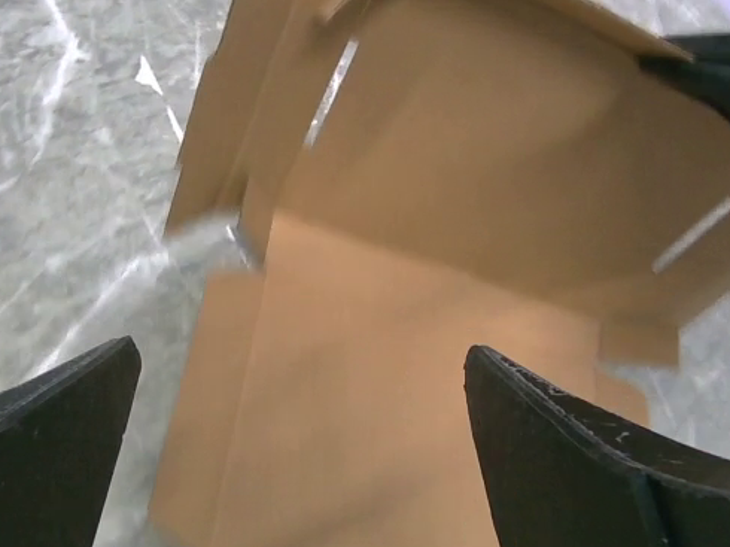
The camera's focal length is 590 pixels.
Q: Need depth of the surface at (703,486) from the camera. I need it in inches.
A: Roughly 2.6 inches.
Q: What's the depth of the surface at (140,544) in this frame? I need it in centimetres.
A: Roughly 21.1 centimetres.
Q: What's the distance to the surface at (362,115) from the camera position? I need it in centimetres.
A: Roughly 24.5 centimetres.
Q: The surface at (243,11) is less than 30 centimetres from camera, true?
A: Yes.
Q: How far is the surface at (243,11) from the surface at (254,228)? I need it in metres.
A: Roughly 0.109 metres.
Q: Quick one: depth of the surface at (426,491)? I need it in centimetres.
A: Roughly 26.5 centimetres.
